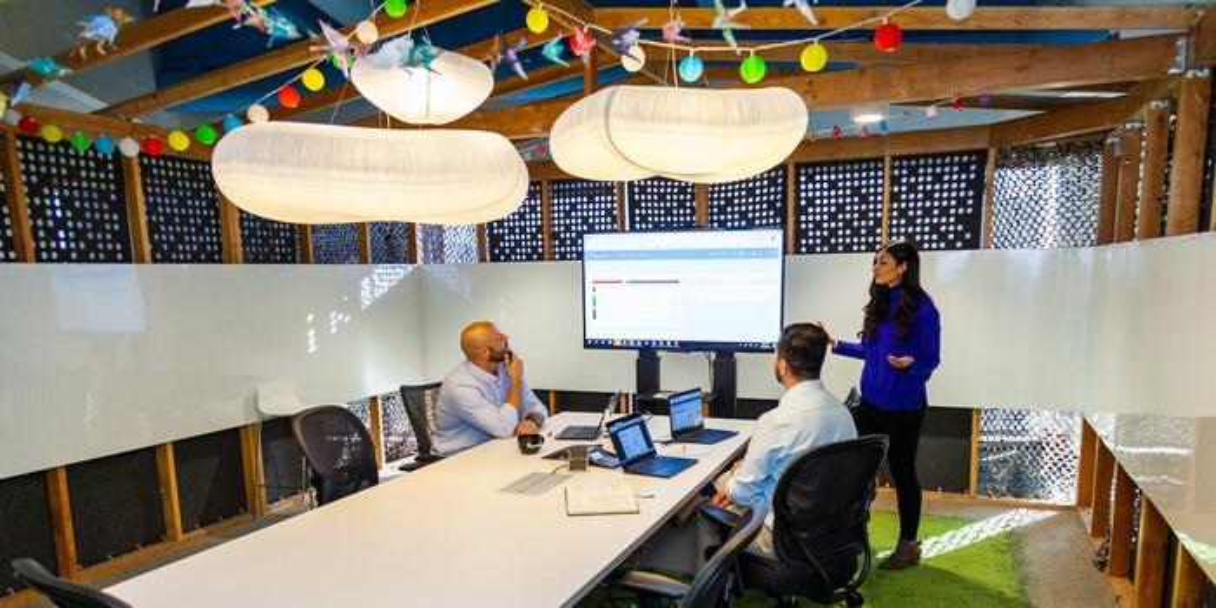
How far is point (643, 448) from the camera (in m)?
2.628
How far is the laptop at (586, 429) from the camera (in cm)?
316.1
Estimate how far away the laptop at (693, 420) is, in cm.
307.2
